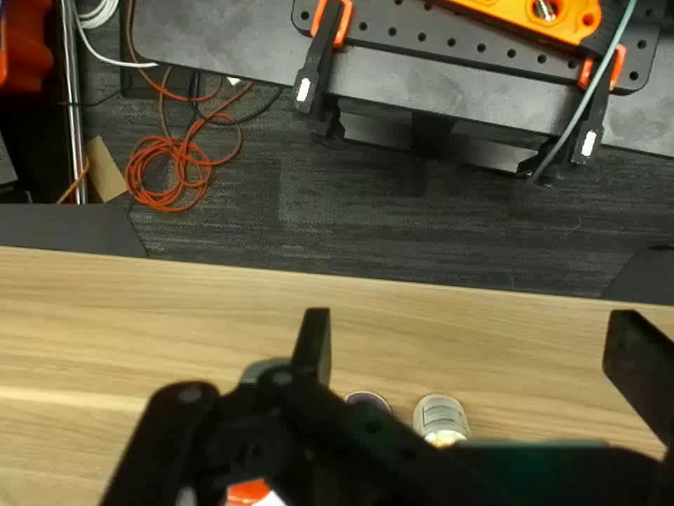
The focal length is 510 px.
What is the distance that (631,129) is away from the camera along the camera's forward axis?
0.418 m

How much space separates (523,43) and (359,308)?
26.0 centimetres

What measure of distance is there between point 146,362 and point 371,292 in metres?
0.199

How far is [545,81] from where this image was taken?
1.413 ft

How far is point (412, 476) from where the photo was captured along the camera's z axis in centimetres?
7.9

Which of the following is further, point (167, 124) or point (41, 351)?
point (167, 124)

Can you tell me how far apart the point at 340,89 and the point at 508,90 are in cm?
14.7

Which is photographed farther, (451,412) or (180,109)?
(180,109)

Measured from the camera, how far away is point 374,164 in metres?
1.455

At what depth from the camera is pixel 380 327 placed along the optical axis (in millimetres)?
413

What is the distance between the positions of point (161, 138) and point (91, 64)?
29.5 centimetres

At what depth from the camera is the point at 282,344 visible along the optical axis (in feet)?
1.396

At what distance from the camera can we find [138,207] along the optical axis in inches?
61.57

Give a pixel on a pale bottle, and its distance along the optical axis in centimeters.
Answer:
(439, 414), 36.6 centimeters

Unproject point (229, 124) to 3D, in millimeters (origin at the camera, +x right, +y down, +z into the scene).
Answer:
(-307, -370, 1505)

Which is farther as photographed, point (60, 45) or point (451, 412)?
point (60, 45)

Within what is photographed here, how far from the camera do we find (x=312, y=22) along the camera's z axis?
458mm

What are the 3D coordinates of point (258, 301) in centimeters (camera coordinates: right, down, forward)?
(-6.4, 3.9, 42.5)
